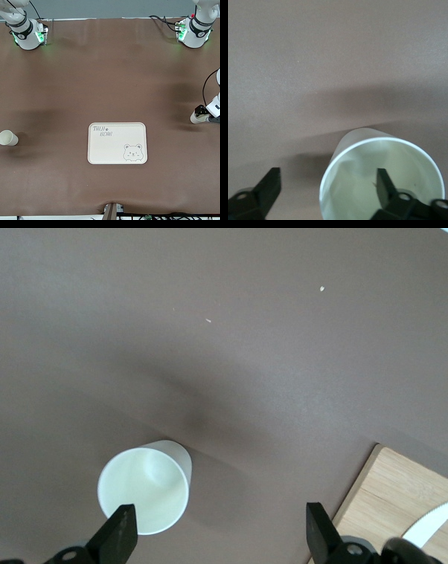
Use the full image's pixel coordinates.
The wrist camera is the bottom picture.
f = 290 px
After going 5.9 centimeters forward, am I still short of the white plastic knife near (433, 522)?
yes
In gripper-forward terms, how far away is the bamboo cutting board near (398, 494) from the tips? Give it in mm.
130 millimeters
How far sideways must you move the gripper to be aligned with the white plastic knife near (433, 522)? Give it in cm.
right by 21.7 centimeters
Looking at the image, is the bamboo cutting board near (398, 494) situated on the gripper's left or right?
right
